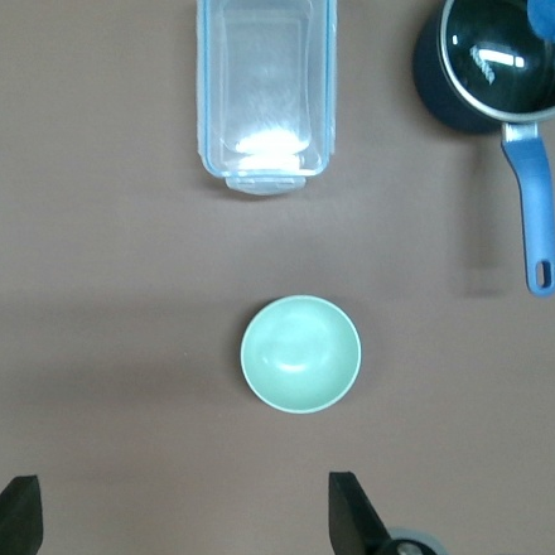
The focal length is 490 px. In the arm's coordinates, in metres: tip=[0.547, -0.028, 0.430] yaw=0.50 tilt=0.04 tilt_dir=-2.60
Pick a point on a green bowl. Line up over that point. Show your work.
Green bowl: at (299, 353)
Going straight down, the gripper lands at: (220, 311)
Error right in the picture: about 0.095 m
Error up in the picture: about -0.051 m
Picture right, in the arm's axes = (cos(yaw), sin(yaw)) = (cos(0.50), sin(0.50)) = (0.878, 0.479)
Picture up, in the arm's axes = (-sin(yaw), cos(yaw)) = (-0.479, 0.878)
Move = error right * picture right + error up * picture up = 0.095 * (0.878, 0.479) + (-0.051) * (-0.479, 0.878) = (0.108, 0.001) m
Target = tip + move = (0.547, -0.028) + (0.108, 0.001) = (0.655, -0.027) m
Length of the move = sqrt(0.108^2 + 0.001^2) = 0.108 m
Lined up already (within 0.02 m)? 0.108 >= 0.02, so no
